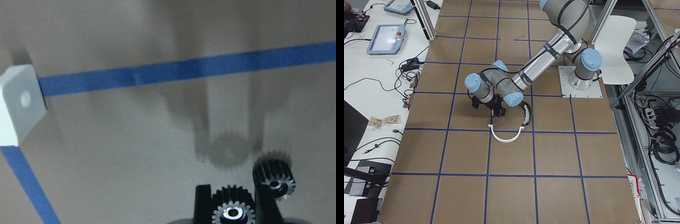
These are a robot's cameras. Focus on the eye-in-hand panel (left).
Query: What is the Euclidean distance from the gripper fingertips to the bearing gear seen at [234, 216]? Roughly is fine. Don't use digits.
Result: one centimetre
